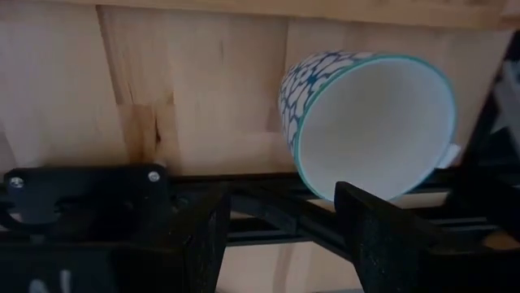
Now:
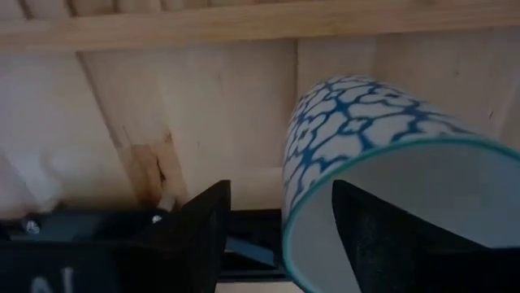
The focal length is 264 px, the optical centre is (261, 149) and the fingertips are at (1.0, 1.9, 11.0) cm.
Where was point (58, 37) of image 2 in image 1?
out of view
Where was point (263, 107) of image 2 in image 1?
[256, 78]
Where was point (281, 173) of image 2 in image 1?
[274, 137]
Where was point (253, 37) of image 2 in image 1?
[253, 12]
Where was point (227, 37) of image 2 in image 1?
[234, 10]
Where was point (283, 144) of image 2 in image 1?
[270, 112]
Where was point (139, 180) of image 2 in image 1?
[133, 140]
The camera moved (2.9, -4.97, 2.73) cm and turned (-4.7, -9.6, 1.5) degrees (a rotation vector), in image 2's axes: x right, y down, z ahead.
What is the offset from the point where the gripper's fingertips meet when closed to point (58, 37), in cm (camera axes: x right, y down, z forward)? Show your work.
In image 1: out of view, so can't triangulate
Estimated depth ≈ 15.7 cm
Right of the camera ≈ -12.3 cm
Down from the camera ≈ -6.8 cm
From the fingertips = (right, down, depth) - fingertips = (-12.3, -6.8, 15.7) - (1.0, 1.9, 11.0) = (-13.3, -8.7, 4.7) cm
Between the fingers? no
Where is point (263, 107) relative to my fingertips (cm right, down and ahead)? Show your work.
In image 1: (256, 78)
Lens distortion: small
Corrected for the turn = (256, 78) rotated by (4.7, 9.6, -1.5) degrees = (299, 53)
Shift in y = 53 - 107 = -54 px
Pixels from centre = 53 - 149 = -96 px
Depth = (focal length · move down - pixels from centre · move ahead) / shift = (264 · (-4.97) - (-96) · 2.73) / (-54) = (-1312.08 - (-262.08)) / (-54) = -1050 / (-54) = 19.4 cm
Right of the camera = (x - centre x) · depth / focal length = (263 - 261) · 19.4 / 264 = 0.1 cm
Down from the camera = (y - centre y) · depth / focal length = (107 - 149) · 19.4 / 264 = -3.1 cm
From the fingertips = (right, down, depth) - fingertips = (0.1, -3.1, 19.4) - (1.0, 1.9, 11.0) = (-0.9, -5.0, 8.4) cm
Between the fingers? no
